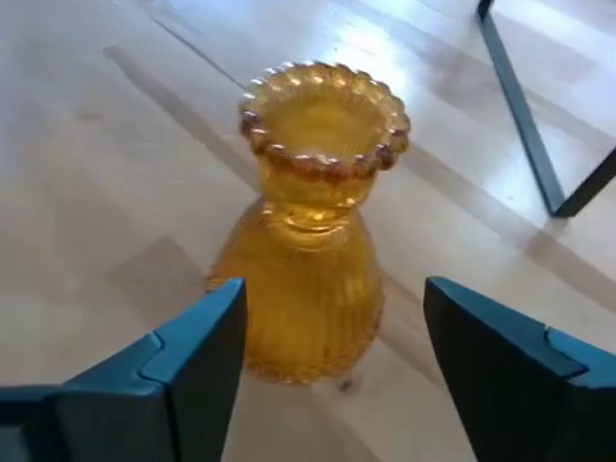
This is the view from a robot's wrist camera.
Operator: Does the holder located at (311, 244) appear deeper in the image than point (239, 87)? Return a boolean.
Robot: False
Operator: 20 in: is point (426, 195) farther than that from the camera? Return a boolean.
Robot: False
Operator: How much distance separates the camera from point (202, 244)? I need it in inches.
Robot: 7.0 in, roughly.
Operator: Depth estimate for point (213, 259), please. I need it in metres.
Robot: Maybe 0.173 m.
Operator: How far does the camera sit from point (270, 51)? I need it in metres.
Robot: The depth is 0.262 m.
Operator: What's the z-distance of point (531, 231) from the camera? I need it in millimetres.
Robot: Maybe 197 mm.
